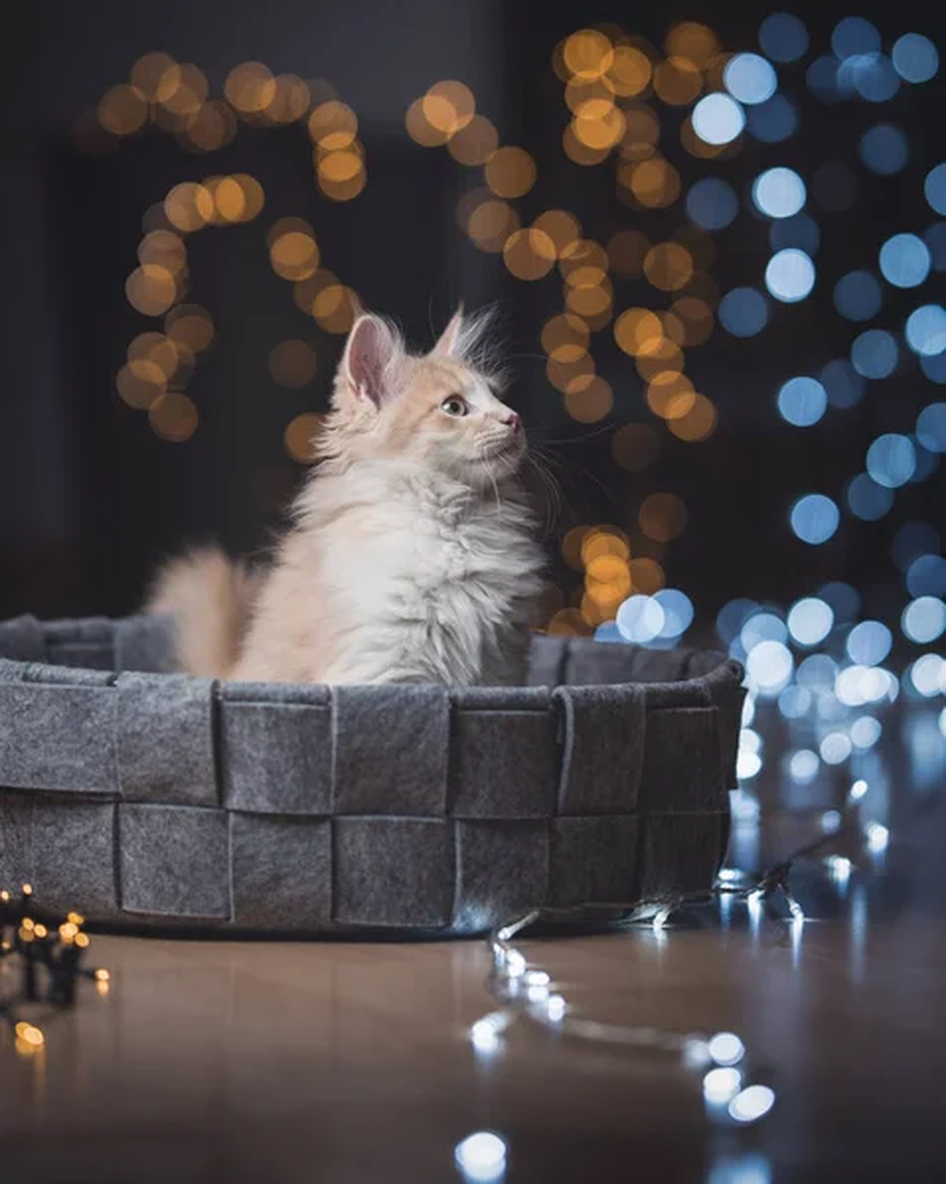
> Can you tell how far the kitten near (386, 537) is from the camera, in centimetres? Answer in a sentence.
From where the picture was taken, the kitten near (386, 537) is about 129.5 centimetres away.
